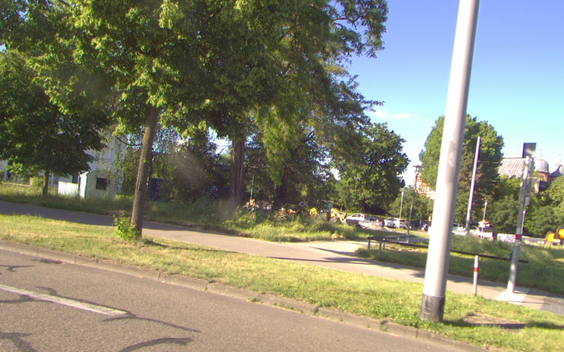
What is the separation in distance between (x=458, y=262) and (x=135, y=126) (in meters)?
11.5

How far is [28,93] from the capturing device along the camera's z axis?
66.4ft

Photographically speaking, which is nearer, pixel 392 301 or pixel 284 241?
pixel 392 301

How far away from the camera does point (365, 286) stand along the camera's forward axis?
28.1 feet

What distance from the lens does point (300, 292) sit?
23.7 ft

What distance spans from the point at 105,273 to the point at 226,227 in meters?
9.56

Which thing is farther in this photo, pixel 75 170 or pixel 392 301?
pixel 75 170

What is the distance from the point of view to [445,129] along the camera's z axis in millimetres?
6687

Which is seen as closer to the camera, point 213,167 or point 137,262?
point 137,262

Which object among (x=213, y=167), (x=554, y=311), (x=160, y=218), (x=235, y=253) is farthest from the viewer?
(x=213, y=167)

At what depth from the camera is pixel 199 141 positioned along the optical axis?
10.1 metres

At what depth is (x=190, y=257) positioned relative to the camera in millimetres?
9930

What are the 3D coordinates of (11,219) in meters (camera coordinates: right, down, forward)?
(-8.41, 1.30, 13.51)

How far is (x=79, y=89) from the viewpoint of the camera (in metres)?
11.2

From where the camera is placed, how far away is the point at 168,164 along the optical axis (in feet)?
83.9

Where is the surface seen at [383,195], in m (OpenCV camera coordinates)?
(16.62, 3.16, 71.86)

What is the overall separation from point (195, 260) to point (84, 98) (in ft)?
17.1

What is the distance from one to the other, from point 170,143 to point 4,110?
26.7 ft

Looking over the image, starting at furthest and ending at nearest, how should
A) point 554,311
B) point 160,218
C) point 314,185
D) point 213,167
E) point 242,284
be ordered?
point 213,167 → point 314,185 → point 160,218 → point 554,311 → point 242,284

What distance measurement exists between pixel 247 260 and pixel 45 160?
1475 cm

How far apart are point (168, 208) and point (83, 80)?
37.5ft

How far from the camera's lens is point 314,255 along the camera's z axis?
14117 millimetres

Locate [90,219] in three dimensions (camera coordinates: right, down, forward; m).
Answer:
(-7.15, 1.58, 16.24)
